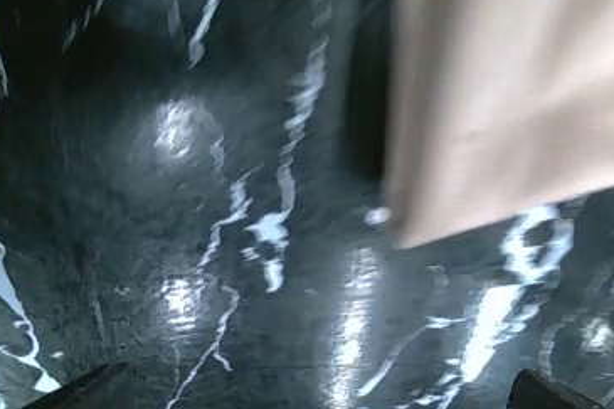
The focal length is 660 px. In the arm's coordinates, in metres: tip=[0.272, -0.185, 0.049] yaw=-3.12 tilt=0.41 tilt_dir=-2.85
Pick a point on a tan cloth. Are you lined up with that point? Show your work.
Tan cloth: pixel (603, 34)
Going straight down, the gripper lands at: (267, 268)
Offset right in the image ≈ 0.079 m
Offset up in the image ≈ 0.057 m
Image right, in the arm's axes = (cos(yaw), sin(yaw)) = (cos(-3.12), sin(-3.12)) = (-1.000, -0.022)
Image up, in the arm's axes = (-sin(yaw), cos(yaw)) = (0.022, -1.000)
Move = offset right × image right + offset up × image up = 0.079 × (-1.000, -0.022) + 0.057 × (0.022, -1.000) = (-0.078, -0.059) m
Target = tip + move = (0.272, -0.185) + (-0.078, -0.059) = (0.194, -0.244) m
Length of the move = √((-0.078)² + (-0.059)²) = 0.098 m
Lined up (within 0.02 m)? 0.098 ≥ 0.02, so no
